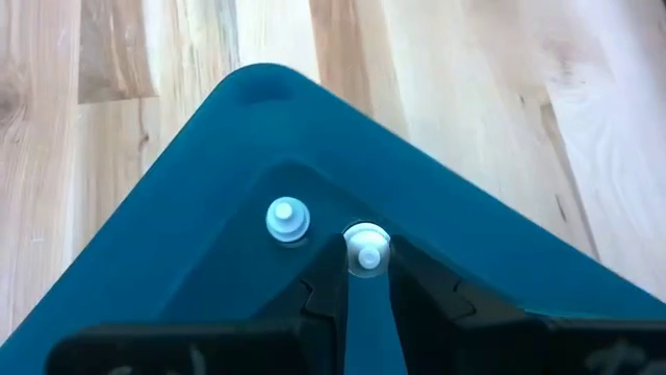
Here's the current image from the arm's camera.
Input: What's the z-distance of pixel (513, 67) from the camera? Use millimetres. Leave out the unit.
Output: 200
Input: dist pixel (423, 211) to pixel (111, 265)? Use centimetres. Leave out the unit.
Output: 11.9
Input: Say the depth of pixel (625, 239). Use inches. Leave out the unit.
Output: 7.0
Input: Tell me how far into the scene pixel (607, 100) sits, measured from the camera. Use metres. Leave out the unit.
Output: 0.198
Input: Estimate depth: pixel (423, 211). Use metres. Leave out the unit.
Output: 0.148
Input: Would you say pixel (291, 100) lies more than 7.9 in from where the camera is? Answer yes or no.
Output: No.
